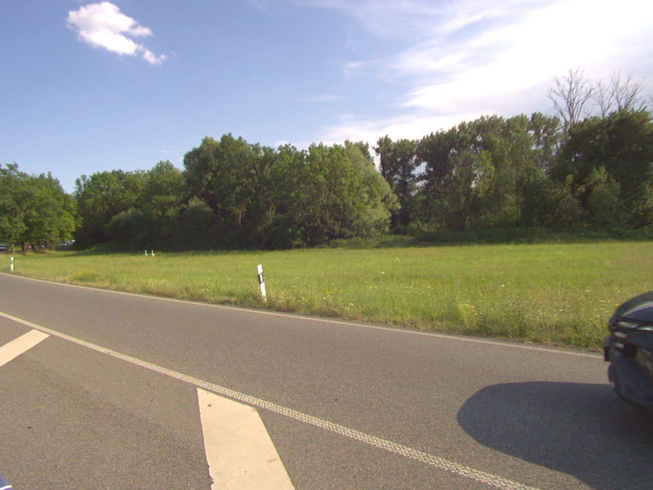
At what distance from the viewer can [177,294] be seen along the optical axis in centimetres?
1226

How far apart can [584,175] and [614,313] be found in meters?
43.0

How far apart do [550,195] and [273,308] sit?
1503 inches

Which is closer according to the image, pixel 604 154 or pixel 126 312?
pixel 126 312

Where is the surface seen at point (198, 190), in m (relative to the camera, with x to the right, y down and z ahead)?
(-23.12, -9.60, 73.87)

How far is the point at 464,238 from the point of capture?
4310 cm

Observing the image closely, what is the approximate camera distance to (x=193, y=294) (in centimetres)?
1176

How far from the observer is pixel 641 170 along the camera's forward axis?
41.2 m

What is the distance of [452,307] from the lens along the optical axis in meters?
8.68

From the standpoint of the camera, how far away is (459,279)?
13.7 m

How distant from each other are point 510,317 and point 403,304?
6.93ft

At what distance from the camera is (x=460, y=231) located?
4660cm

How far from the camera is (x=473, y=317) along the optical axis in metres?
7.59

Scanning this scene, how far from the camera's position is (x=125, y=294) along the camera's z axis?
13.2m

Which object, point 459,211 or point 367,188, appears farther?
point 367,188

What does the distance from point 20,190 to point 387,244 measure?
61.1 metres

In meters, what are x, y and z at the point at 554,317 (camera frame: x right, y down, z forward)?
(3.81, 1.18, 7.25)

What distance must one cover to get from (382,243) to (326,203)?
989cm

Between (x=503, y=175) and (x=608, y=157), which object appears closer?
(x=608, y=157)

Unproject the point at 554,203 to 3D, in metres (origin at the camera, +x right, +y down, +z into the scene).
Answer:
(21.33, -3.78, 40.61)

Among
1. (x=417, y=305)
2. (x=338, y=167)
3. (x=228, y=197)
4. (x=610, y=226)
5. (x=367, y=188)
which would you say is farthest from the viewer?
(x=228, y=197)

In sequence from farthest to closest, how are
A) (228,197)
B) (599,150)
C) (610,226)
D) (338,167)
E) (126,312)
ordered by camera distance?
1. (228,197)
2. (338,167)
3. (599,150)
4. (610,226)
5. (126,312)

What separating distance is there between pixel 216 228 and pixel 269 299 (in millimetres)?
54740
